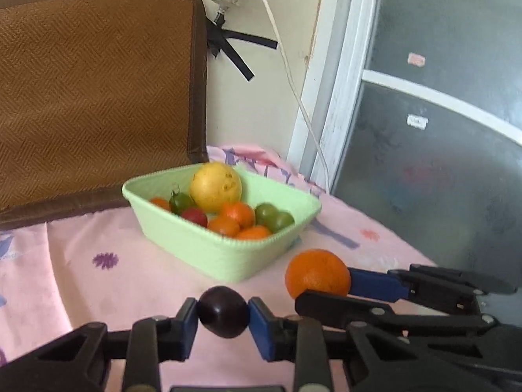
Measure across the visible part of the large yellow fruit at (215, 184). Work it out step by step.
True size ≈ 6.2 cm
Edges: (192, 198), (237, 173)
Size in pixels = √((237 − 192)² + (198 − 173)²) = 51 px
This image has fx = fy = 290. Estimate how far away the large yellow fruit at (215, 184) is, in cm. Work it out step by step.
Distance from the camera = focal length × true size / size in pixels = 290 × 6.2 / 51 = 35.3 cm
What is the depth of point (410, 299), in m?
0.16
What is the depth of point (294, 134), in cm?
64.3
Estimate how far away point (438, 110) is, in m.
0.38
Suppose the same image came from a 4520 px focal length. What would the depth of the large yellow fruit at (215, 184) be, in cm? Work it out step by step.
Distance from the camera = focal length × true size / size in pixels = 4520 × 6.2 / 51 = 549.5 cm
